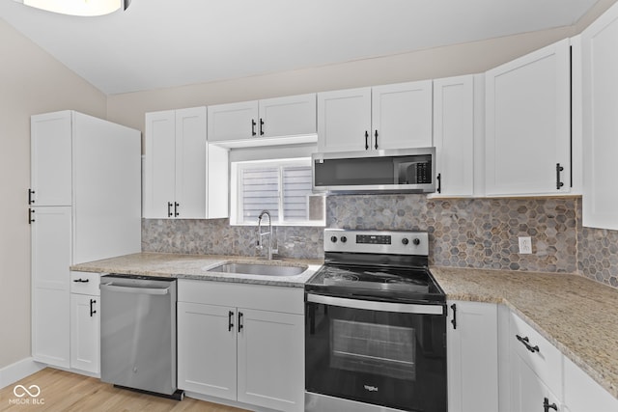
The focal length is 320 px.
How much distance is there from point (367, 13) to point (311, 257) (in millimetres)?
1859

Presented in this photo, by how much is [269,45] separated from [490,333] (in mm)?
2438

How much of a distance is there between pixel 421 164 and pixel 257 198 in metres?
1.51

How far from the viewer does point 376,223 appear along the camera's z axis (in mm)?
2477

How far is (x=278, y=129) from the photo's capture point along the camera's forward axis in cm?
241

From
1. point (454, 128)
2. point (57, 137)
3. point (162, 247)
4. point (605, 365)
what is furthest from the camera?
point (162, 247)

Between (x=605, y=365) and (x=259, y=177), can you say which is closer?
(x=605, y=365)

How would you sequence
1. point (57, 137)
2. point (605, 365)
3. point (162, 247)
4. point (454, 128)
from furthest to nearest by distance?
1. point (162, 247)
2. point (57, 137)
3. point (454, 128)
4. point (605, 365)

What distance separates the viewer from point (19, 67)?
8.43 ft

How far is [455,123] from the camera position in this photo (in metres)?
2.03

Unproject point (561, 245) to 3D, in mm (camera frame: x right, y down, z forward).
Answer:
(1676, 263, 2094)

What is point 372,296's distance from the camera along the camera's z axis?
175cm

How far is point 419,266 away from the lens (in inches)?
88.8

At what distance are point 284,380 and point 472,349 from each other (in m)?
1.10

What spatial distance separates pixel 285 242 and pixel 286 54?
5.12 ft

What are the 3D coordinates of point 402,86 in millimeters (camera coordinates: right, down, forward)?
(625, -803, 2115)

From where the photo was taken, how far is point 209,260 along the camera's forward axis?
271 centimetres

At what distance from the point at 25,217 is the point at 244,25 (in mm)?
2342

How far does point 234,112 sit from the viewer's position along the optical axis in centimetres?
253

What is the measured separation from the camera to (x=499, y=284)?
1836mm

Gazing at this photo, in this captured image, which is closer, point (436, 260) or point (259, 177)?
point (436, 260)

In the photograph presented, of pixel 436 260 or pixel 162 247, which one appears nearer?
pixel 436 260

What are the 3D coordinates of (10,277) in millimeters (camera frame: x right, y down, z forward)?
(-2347, 561, 2477)
